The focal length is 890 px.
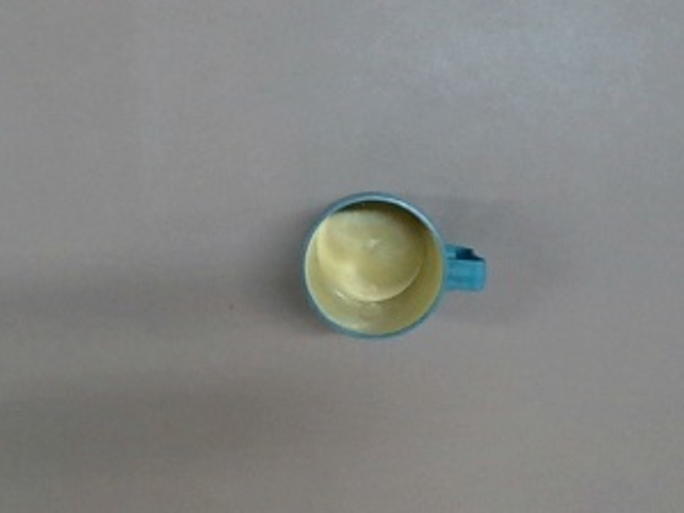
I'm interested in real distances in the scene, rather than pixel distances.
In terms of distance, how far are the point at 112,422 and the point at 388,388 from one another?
192mm

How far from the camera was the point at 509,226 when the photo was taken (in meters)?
0.589

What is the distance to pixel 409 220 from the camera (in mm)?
584

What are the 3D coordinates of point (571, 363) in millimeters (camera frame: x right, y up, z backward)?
(156, -73, -601)

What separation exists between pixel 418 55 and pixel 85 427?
1.117ft

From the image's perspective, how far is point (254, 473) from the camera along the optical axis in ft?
2.020

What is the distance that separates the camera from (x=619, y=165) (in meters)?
0.583

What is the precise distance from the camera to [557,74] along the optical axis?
576 millimetres

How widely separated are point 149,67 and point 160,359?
0.646 feet

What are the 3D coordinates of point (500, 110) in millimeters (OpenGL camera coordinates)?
(104, 96, -579)

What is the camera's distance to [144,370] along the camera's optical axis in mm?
607

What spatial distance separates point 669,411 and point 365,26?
0.332 metres

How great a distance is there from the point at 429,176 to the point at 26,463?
34.4 cm

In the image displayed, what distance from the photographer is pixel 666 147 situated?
1.904 feet

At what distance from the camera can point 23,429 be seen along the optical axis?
0.615 m

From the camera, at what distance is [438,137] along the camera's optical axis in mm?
583

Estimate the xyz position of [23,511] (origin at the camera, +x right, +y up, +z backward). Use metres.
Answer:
(-0.224, -0.180, -0.623)

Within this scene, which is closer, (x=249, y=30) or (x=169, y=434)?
(x=249, y=30)

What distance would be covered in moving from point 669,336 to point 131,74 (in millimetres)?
401
